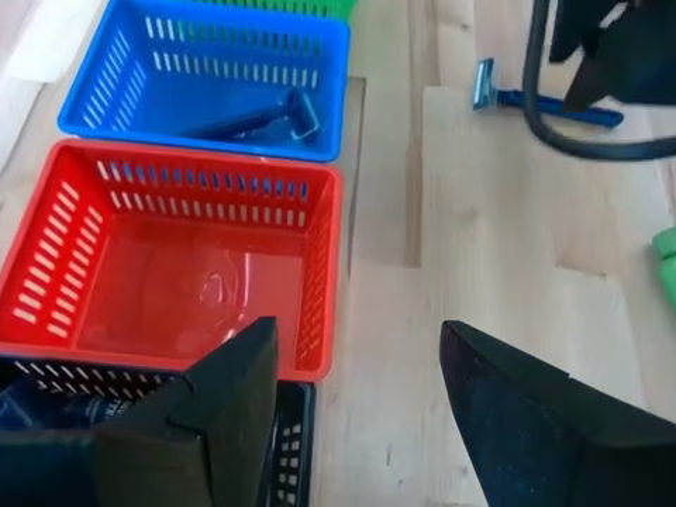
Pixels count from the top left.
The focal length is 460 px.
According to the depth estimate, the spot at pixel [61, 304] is 23.3 centimeters from the camera.
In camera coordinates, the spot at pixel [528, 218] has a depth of 31.2 centimeters.
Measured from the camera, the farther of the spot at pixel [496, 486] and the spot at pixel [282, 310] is the spot at pixel [282, 310].
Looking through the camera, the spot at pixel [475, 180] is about 32.2 centimeters away.
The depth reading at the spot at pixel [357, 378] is 25.4 centimeters.
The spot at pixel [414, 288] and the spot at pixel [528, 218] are 9.8 centimeters apart.
